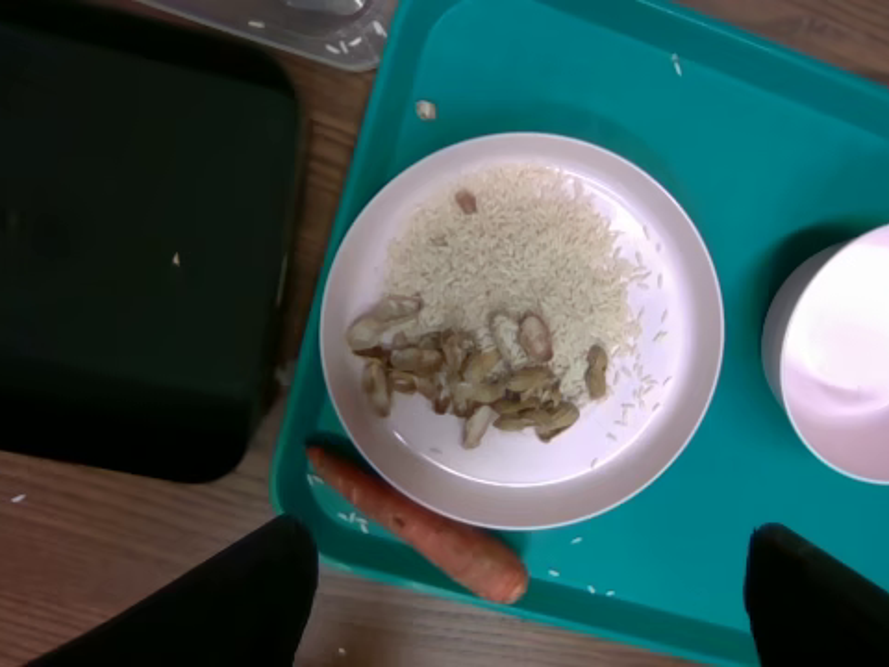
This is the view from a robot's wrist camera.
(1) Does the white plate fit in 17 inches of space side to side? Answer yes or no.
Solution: Yes
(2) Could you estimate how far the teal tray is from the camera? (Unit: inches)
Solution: 11.5 inches
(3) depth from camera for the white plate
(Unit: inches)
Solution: 12.2 inches
